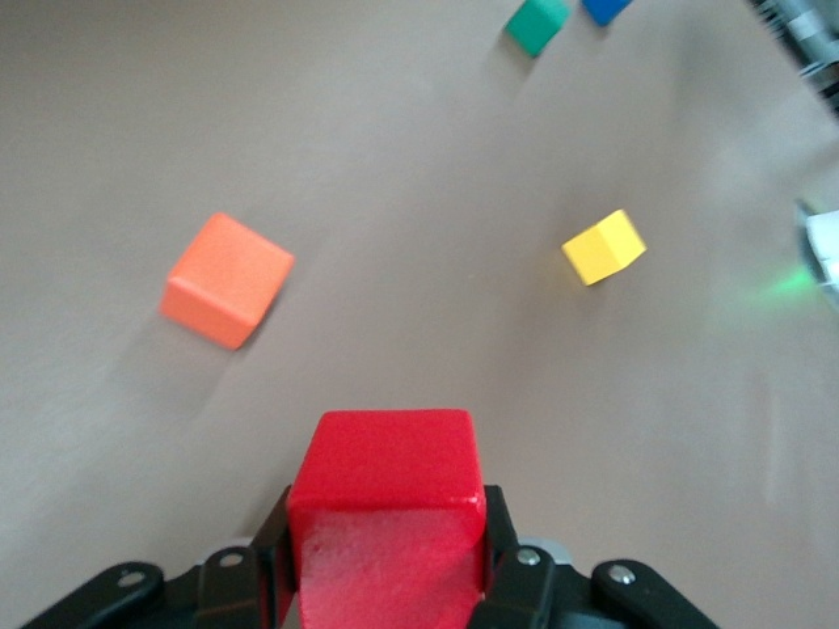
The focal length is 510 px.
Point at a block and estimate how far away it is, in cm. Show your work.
Location: (386, 498)
Edges: (289, 519), (485, 519)
Span in pixels = 485 - 289 = 196 px
Actual span ≈ 4.9 cm
Depth = focal length * actual span / span in pixels = 510 * 4.9 / 196 = 12.8 cm
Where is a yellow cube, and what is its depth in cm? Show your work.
Location: (610, 245)
Edges: (575, 267), (635, 229)
Span in pixels = sqrt((635 - 575)^2 + (267 - 229)^2) = 71 px
Actual span ≈ 6.9 cm
Depth = focal length * actual span / span in pixels = 510 * 6.9 / 71 = 49.6 cm
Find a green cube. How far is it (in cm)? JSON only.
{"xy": [538, 20], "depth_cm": 57.8}
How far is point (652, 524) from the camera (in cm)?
45.3
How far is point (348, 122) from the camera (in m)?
0.424
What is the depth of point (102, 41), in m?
0.333
